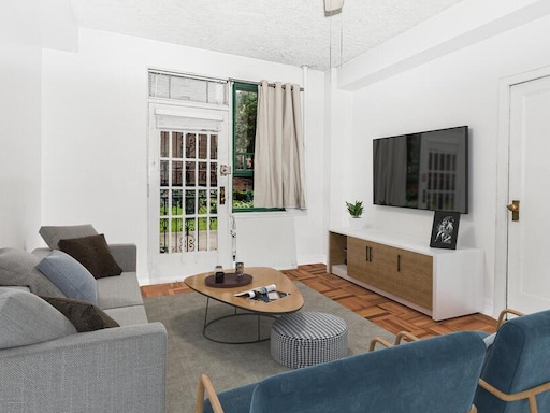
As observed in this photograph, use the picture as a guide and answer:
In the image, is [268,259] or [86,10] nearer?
[86,10]

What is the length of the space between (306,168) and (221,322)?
263cm

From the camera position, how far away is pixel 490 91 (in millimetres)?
3262

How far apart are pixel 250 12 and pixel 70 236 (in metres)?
2.57

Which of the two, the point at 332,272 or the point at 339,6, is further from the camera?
the point at 332,272

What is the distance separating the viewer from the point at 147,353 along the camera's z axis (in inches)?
58.2

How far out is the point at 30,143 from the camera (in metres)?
3.46

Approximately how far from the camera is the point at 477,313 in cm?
345

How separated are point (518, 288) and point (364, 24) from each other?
2.83 m

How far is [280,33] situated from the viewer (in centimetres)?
397

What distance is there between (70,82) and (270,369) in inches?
137

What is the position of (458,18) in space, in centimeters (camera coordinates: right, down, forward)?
(163, -166, 320)

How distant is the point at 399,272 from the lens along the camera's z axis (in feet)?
12.0

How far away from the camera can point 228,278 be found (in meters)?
3.13

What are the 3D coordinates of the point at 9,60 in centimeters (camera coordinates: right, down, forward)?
(-190, -105, 273)

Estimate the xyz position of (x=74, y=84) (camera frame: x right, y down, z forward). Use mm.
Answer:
(-2098, -1286, 3995)

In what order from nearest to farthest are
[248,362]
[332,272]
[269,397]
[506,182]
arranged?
[269,397] → [248,362] → [506,182] → [332,272]

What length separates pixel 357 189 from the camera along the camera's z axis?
17.2 feet

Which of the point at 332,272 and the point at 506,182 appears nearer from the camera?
the point at 506,182

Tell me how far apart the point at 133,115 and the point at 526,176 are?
3922mm

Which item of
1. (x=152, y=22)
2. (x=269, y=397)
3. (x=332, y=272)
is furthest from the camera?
(x=332, y=272)

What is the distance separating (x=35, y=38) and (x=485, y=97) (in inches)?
164

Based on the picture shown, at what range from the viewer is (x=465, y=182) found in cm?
346
